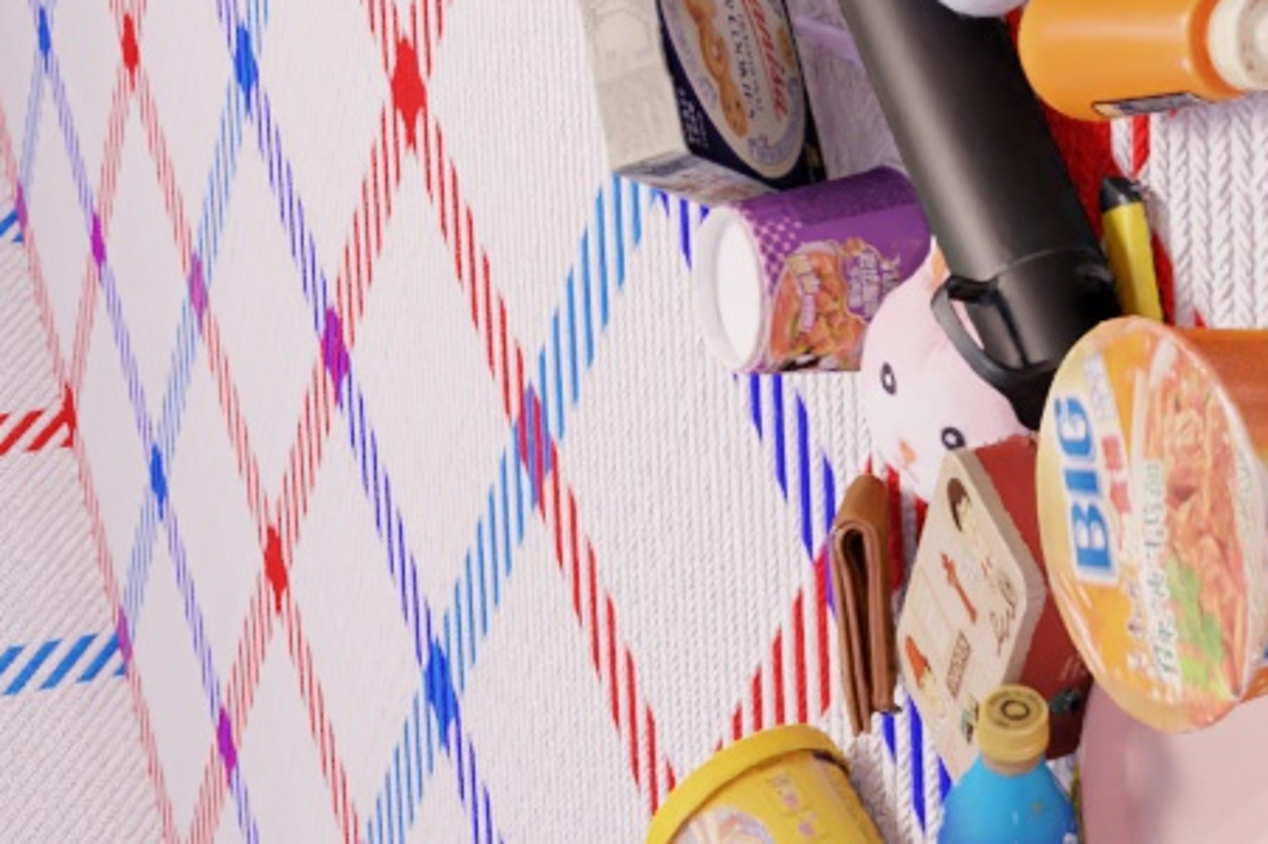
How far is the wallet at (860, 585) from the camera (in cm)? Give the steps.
Endpoints: (865, 470), (865, 733)
True size ≈ 13.0 cm
Size in the image = 733 − 470 = 263 px
Focal length ≈ 2580 px
Distance = focal length × true size / size in the image = 2580 × 13.0 / 263 = 127.5 cm
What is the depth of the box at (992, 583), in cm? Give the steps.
Endpoints: (986, 445), (1062, 757)
True size ≈ 14.4 cm
Size in the image = √((1062 − 986)² + (757 − 445)²) = 321 px
Distance = focal length × true size / size in the image = 2580 × 14.4 / 321 = 115.7 cm
